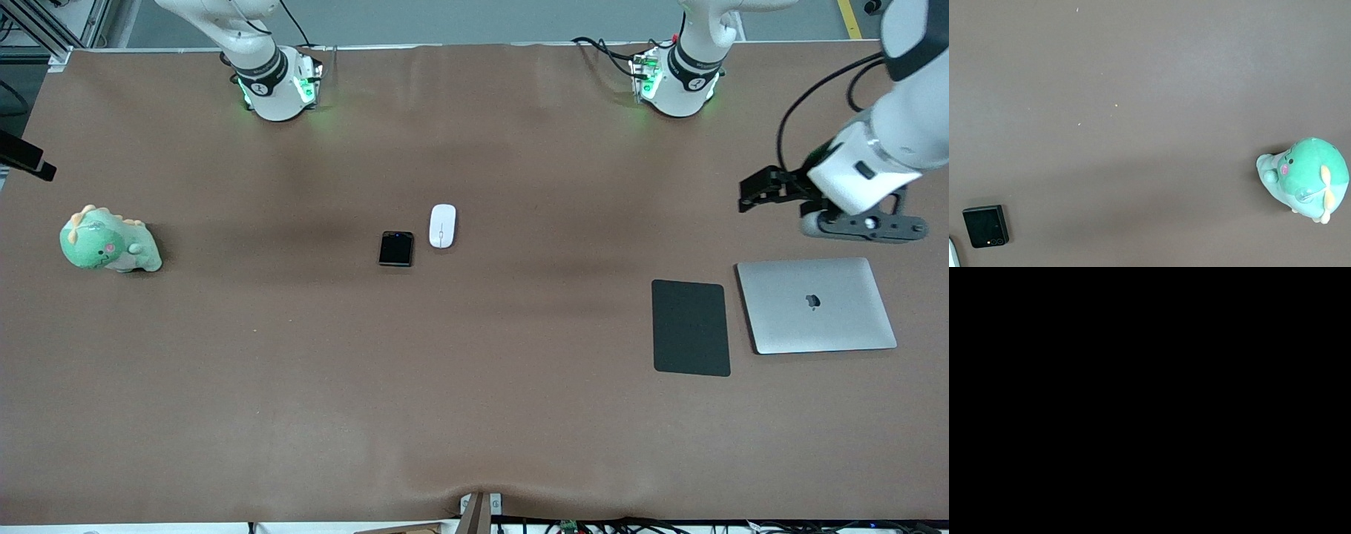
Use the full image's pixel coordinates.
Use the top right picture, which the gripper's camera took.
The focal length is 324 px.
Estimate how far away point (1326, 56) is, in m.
0.595
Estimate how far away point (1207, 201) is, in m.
0.654
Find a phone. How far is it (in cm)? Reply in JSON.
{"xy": [985, 225], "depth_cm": 64.9}
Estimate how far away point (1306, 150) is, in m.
0.473
